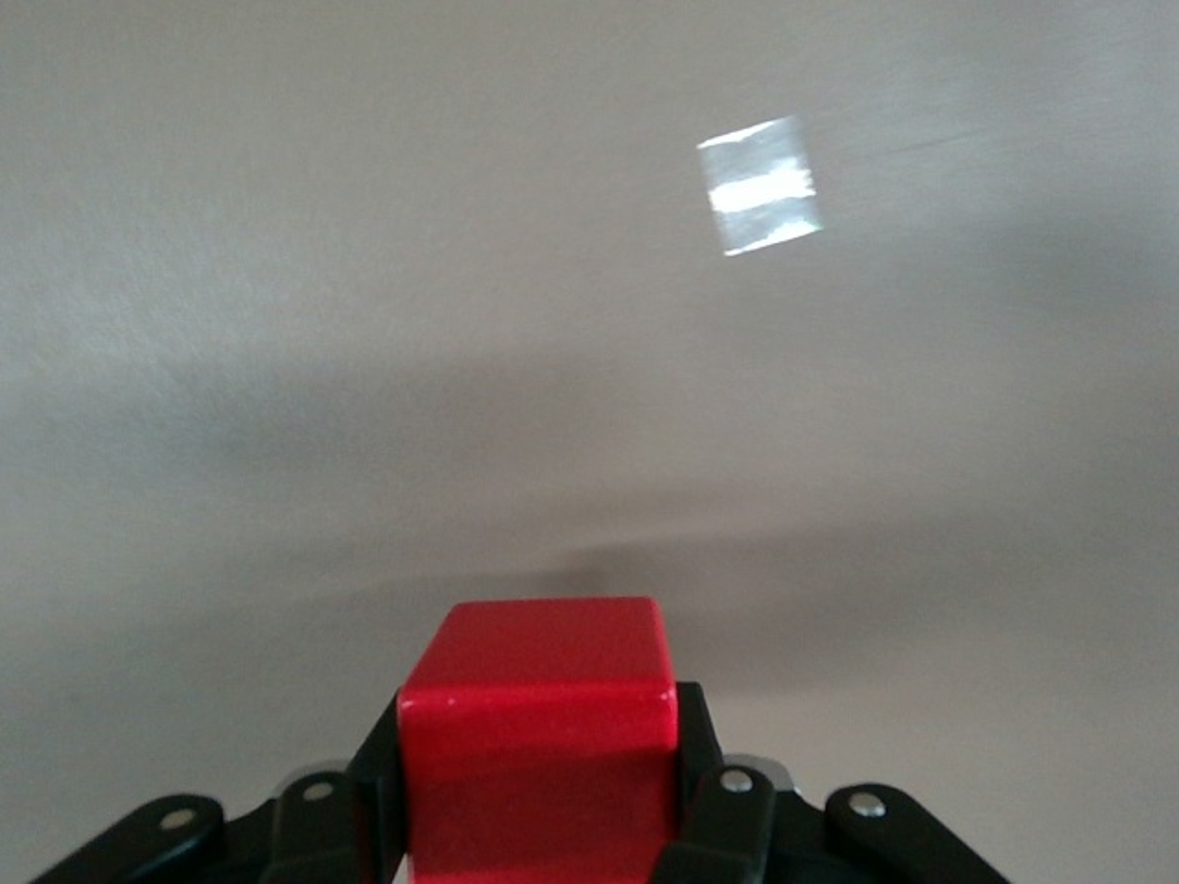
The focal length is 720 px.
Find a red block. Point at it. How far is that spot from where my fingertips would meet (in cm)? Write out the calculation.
Where the fingertips would meet: pixel (550, 719), depth: about 16.4 cm
Red block: pixel (538, 704), depth: about 12.5 cm
Forward = object depth - fingertip depth = 12.5 - 16.4 = -3.9 cm
Right of the fingertips: about 0.0 cm
Down from the fingertips: about -1.8 cm
Total distance = sqrt(forward^2 + right^2 + down^2) = sqrt((-3.9)^2 + 0.0^2 + (-1.8)^2) = 4.3 cm
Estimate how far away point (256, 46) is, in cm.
18.1
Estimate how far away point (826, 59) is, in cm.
18.1
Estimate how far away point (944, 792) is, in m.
0.225
